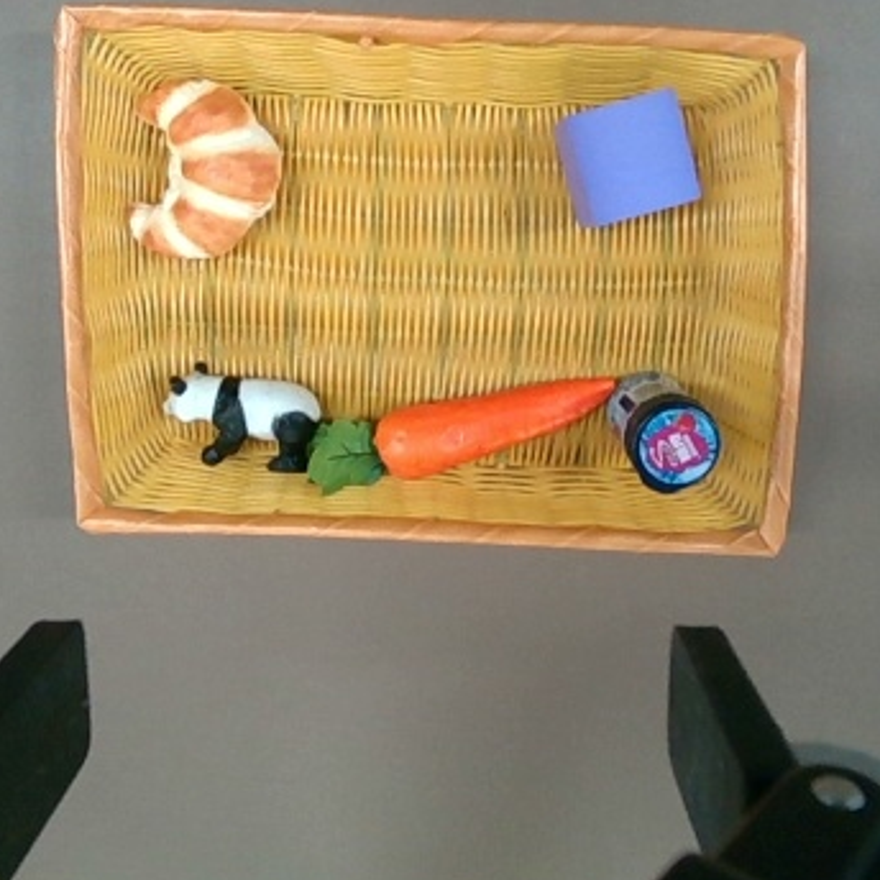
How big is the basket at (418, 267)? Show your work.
Real span ≈ 39.7 cm
Edge pixels: (62, 267), (801, 291)
Span in the image = √((801 - 62)² + (291 - 267)²) = 739 px
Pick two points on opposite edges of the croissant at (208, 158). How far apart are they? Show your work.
Real span ≈ 9.5 cm
Edge pixels: (201, 256), (214, 82)
Span in the image = √((214 - 201)² + (256 - 82)²) = 174 px
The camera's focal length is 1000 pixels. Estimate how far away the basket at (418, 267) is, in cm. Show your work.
Distance = focal length · real span / span in the image = 1000 · 39.7 / 739 = 53.7 cm
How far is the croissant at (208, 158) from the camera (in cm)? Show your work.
Distance = focal length · real span / span in the image = 1000 · 9.5 / 174 = 54.6 cm
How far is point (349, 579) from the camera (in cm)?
61.6
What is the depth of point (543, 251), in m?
0.588
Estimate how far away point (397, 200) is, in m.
0.585
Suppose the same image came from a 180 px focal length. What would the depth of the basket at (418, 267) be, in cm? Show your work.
Distance = focal length · real span / span in the image = 180 · 39.7 / 739 = 9.7 cm
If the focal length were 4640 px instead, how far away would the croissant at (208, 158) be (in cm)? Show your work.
Distance = focal length · real span / span in the image = 4640 · 9.5 / 174 = 253.3 cm
